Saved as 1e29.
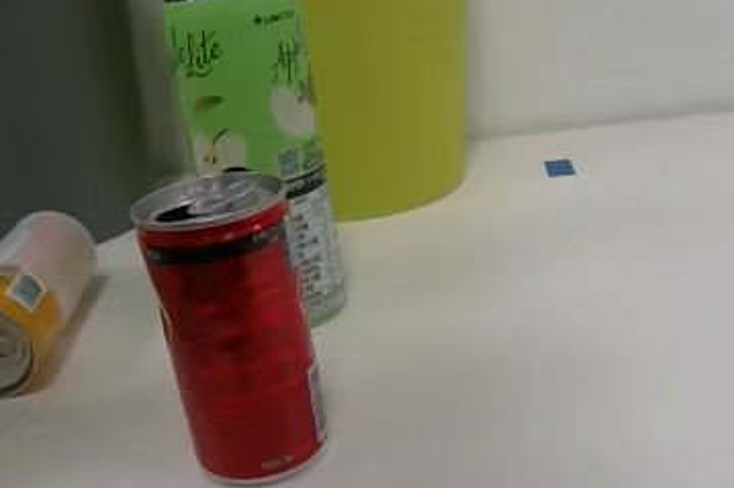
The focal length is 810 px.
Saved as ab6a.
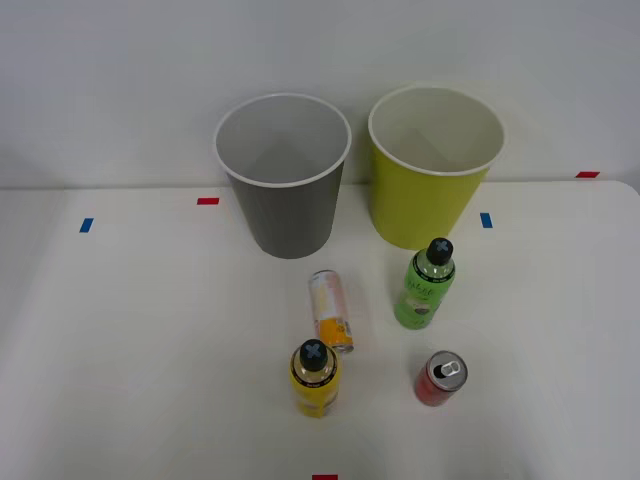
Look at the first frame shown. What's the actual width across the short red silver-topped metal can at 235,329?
5cm.
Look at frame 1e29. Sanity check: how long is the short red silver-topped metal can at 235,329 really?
11cm.
